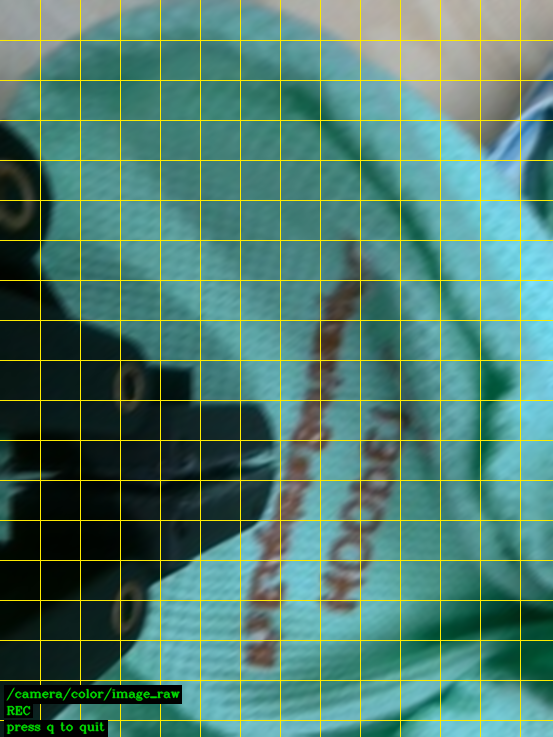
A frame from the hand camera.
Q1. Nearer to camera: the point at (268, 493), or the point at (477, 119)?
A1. Pretty sure it's the point at (268, 493).

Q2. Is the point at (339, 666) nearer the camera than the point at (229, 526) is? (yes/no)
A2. no

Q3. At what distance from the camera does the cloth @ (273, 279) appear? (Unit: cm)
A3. Depth: 9.4 cm.

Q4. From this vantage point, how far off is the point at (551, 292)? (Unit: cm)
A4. Looks like 9.2 cm.

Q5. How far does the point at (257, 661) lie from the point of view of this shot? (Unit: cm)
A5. Estimated at 10.9 cm.

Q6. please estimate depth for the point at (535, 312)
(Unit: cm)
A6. Approximately 9.2 cm.

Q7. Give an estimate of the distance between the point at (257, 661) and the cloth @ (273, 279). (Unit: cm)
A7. That's roughly 7.1 cm.

